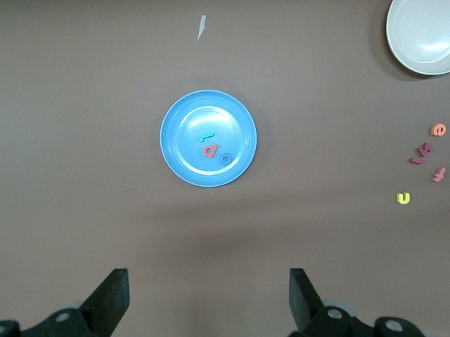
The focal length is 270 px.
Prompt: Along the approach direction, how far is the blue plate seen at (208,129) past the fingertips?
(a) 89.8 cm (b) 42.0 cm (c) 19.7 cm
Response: (b) 42.0 cm

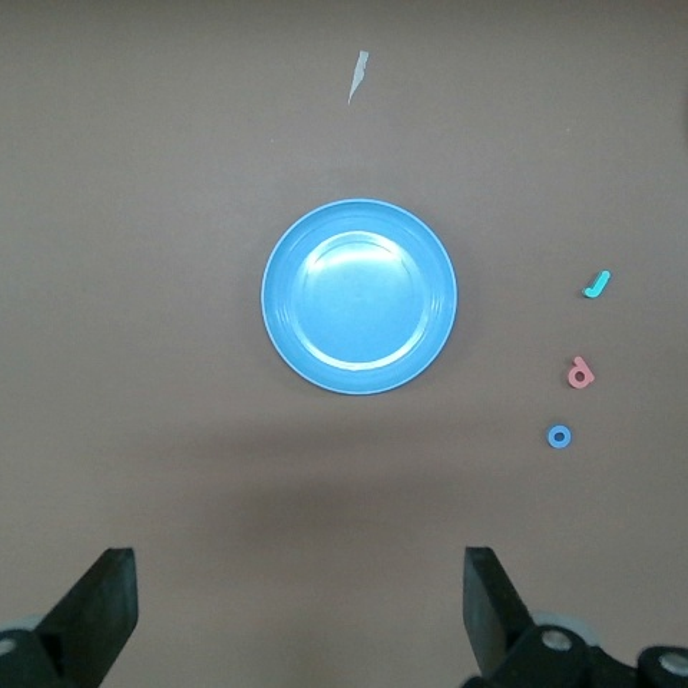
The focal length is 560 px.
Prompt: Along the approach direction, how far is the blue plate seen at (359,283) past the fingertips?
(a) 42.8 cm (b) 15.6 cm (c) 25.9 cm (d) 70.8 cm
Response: (a) 42.8 cm

